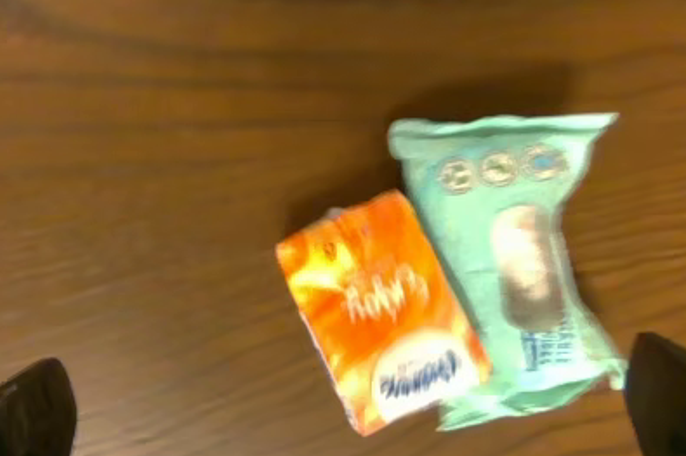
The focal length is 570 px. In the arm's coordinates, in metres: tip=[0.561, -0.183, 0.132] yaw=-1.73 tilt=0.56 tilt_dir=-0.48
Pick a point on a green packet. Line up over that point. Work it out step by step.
Green packet: pixel (492, 169)
Spot straight below the gripper: (272, 310)
Error right in the picture: about 0.076 m
Error up in the picture: about 0.054 m
Picture right, in the arm's axes = (cos(yaw), sin(yaw)) = (cos(-1.73), sin(-1.73)) = (-0.159, -0.987)
Picture up, in the arm's axes = (-sin(yaw), cos(yaw)) = (0.987, -0.159)
Move = error right * picture right + error up * picture up = 0.076 * (-0.159, -0.987) + 0.054 * (0.987, -0.159) = (0.041, -0.084) m
Goal = tip + move = (0.561, -0.183) + (0.041, -0.084) = (0.602, -0.267) m
Distance to move = sqrt(0.041^2 + (-0.084)^2) = 0.093 m
Lined up already (within 0.02 m)? 0.093 >= 0.02, so no
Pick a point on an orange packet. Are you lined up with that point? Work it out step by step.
Orange packet: pixel (400, 349)
Spot straight below the gripper: (272, 310)
Error right in the picture: about 0.041 m
Error up in the picture: about -0.009 m
Picture right, in the arm's axes = (cos(yaw), sin(yaw)) = (cos(-1.73), sin(-1.73)) = (-0.159, -0.987)
Picture up, in the arm's axes = (-sin(yaw), cos(yaw)) = (0.987, -0.159)
Move = error right * picture right + error up * picture up = 0.041 * (-0.159, -0.987) + (-0.009) * (0.987, -0.159) = (-0.015, -0.039) m
Goal = tip + move = (0.561, -0.183) + (-0.015, -0.039) = (0.546, -0.222) m
Distance to move = sqrt((-0.015)^2 + (-0.039)^2) = 0.042 m
Lined up (within 0.02 m)? 0.042 >= 0.02, so no
